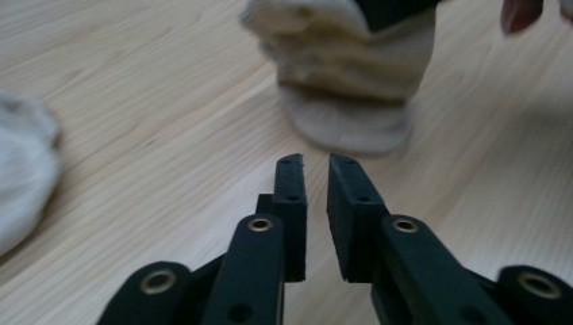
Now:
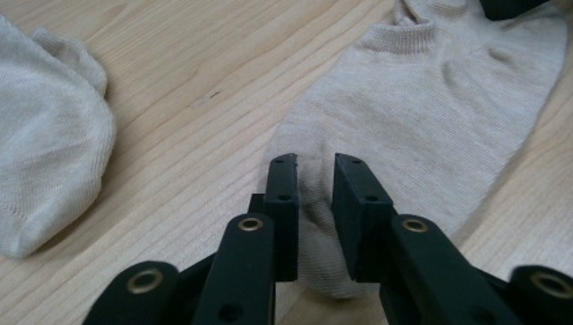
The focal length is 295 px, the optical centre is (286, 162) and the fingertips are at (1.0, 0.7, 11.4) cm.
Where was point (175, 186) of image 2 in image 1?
[106, 218]
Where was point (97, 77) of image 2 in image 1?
[48, 130]
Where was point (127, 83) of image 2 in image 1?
[76, 134]
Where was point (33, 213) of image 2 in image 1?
out of view
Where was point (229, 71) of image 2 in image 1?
[164, 124]
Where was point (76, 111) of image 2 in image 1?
[23, 158]
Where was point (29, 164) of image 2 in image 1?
out of view
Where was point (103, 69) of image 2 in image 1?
[55, 123]
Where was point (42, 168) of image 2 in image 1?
out of view
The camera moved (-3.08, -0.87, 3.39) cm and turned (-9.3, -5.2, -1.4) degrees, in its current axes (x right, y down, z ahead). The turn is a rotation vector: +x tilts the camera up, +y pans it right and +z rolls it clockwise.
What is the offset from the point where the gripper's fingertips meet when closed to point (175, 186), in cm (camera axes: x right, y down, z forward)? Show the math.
In image 1: (106, 218)
Lens distortion: small
Without the rotation = (106, 218) rotated by (9.3, 5.2, 1.4) degrees = (143, 164)
Disparity in x = 143 - 175 = -32 px
Pixels from centre = 143 - 286 = -143 px
Depth = (focal length * move right - pixels from centre * move ahead) / disparity = (295 * (-3.08) - (-143) * 3.39) / (-32) = (-908.6 - (-484.77)) / (-32) = -423.83 / (-32) = 13.2 cm
Right of the camera = (x - centre x) * depth / focal length = (175 - 286) * 13.2 / 295 = -5.0 cm
Down from the camera = (y - centre y) * depth / focal length = (186 - 162) * 13.2 / 295 = 1.1 cm
Offset = (right, down, depth) - fingertips = (-5.0, 1.1, 13.2) - (1.0, 0.7, 11.4) = (-6.0, 0.4, 1.8) cm
Would closing now pinch that exact spot? no
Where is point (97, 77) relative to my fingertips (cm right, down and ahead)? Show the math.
In image 1: (48, 130)
Lens distortion: small, but the point shifts too little to triangulate reliably
Estimated depth ≈ 15.4 cm
Right of the camera = (x - centre x) * depth / focal length = (97 - 286) * 15.4 / 295 = -9.9 cm
Down from the camera = (y - centre y) * depth / focal length = (77 - 162) * 15.4 / 295 = -4.4 cm
Offset = (right, down, depth) - fingertips = (-9.9, -4.4, 15.4) - (1.0, 0.7, 11.4) = (-10.9, -5.1, 4.0) cm
Would closing now pinch that exact spot? no
